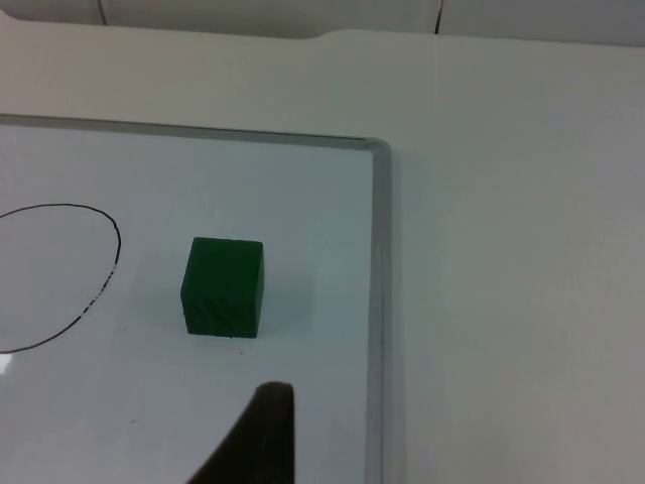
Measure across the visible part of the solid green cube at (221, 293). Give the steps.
Actual size ≈ 6.9 cm
Edges: (218, 336), (225, 239)
Size in pixels = √((225 - 218)² + (336 - 239)²) = 97 px
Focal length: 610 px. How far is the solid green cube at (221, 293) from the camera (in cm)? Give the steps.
Depth = focal length · actual size / size in pixels = 610 · 6.9 / 97 = 43.4 cm
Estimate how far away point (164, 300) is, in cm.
45.3
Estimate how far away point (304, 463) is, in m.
0.377
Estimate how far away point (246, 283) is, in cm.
40.0
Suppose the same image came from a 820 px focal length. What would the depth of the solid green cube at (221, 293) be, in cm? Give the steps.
Depth = focal length · actual size / size in pixels = 820 · 6.9 / 97 = 58.3 cm
